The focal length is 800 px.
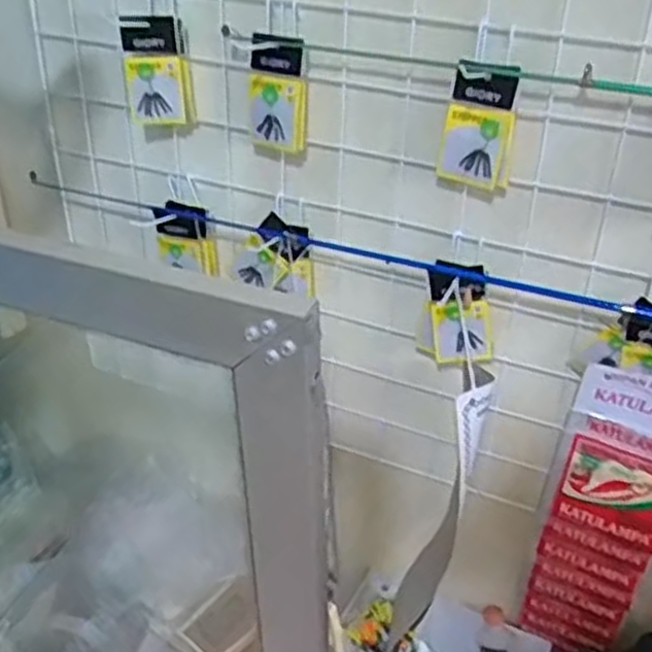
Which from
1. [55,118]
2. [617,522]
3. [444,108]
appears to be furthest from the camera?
[55,118]

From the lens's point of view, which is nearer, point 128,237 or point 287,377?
point 287,377

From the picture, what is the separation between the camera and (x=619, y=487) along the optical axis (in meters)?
0.72

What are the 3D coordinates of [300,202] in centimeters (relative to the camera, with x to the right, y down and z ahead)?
(-2.4, -11.6, 75.0)

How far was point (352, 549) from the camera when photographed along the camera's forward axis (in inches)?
37.99

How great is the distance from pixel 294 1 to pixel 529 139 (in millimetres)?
223

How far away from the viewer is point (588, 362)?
69.0 cm

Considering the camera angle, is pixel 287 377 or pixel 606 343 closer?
pixel 287 377

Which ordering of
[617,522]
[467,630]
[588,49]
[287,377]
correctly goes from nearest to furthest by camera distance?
[287,377] → [588,49] → [617,522] → [467,630]

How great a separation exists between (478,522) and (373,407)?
232mm

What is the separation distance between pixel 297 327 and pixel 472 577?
0.75 m

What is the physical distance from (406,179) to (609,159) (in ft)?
0.55

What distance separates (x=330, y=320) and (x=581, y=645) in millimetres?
443

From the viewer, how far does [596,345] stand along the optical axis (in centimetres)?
68.1

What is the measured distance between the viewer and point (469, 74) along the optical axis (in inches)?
24.00

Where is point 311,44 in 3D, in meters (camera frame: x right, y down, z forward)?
(-0.012, -0.232, 0.665)

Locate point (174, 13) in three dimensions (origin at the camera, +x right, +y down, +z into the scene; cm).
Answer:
(-13.3, -27.5, 71.0)

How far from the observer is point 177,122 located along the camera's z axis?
739 millimetres

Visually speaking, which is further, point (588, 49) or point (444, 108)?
point (444, 108)

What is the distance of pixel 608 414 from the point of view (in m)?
0.70

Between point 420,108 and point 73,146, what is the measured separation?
1.256 ft

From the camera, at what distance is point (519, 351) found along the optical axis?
2.365 ft

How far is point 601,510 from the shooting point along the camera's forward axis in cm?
73.4
